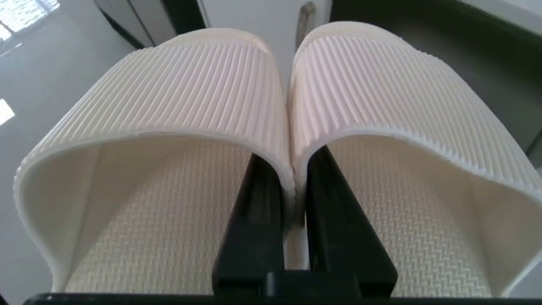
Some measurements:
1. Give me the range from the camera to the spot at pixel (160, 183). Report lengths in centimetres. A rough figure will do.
Its depth is about 16 cm.
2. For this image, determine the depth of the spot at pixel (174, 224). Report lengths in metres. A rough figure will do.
Estimated at 0.15 m.
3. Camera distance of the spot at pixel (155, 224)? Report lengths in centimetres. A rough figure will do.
The spot at pixel (155, 224) sits about 15 cm away.
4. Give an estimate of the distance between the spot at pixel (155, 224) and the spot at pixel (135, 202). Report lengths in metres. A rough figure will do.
I get 0.02 m.
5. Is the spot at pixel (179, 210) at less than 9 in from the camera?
yes
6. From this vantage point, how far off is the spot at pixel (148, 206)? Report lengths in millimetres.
159 mm from the camera.
